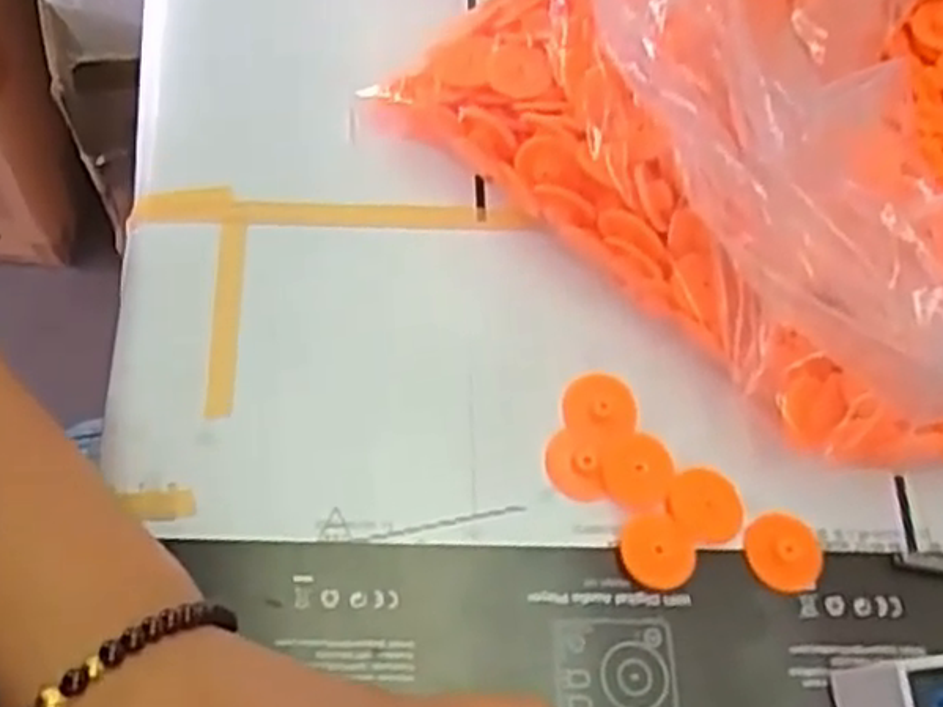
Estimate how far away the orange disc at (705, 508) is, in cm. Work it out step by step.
Edges: (705, 468), (705, 549)
Physical size ~ 2.4 cm
Size in the image = 549 - 468 = 81 px
Focal length ~ 1060 px
Depth = focal length * physical size / size in the image = 1060 * 2.4 / 81 = 31.4 cm
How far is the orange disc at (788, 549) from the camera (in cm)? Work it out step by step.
Edges: (783, 512), (783, 594)
Physical size ~ 2.4 cm
Size in the image = 594 - 512 = 82 px
Depth = focal length * physical size / size in the image = 1060 * 2.4 / 82 = 31.0 cm
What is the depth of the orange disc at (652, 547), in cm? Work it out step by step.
Edges: (657, 511), (657, 592)
Physical size ~ 2.4 cm
Size in the image = 592 - 511 = 81 px
Depth = focal length * physical size / size in the image = 1060 * 2.4 / 81 = 31.4 cm
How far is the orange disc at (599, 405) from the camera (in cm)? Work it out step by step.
Edges: (560, 405), (637, 405)
Physical size ~ 2.3 cm
Size in the image = 637 - 560 = 77 px
Depth = focal length * physical size / size in the image = 1060 * 2.3 / 77 = 31.7 cm
